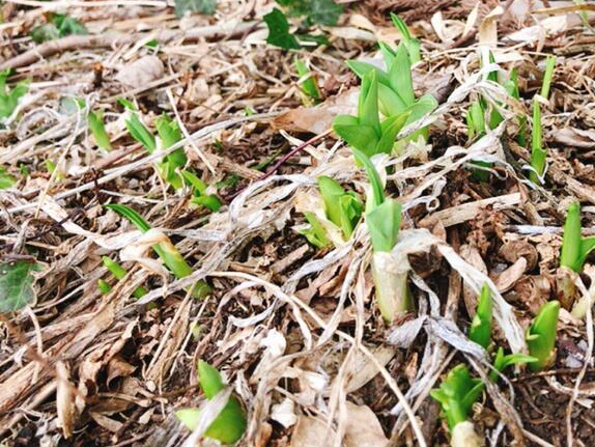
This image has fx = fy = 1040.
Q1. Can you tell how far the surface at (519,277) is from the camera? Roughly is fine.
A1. I'd say 62 centimeters.

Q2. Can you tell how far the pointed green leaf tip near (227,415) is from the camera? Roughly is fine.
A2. I'd say 57 centimeters.

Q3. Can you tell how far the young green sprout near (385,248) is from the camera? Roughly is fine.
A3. I'd say 59 centimeters.

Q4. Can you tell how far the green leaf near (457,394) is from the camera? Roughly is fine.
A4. I'd say 55 centimeters.

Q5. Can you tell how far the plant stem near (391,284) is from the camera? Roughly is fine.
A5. I'd say 60 centimeters.

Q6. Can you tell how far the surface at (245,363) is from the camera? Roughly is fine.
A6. I'd say 62 centimeters.

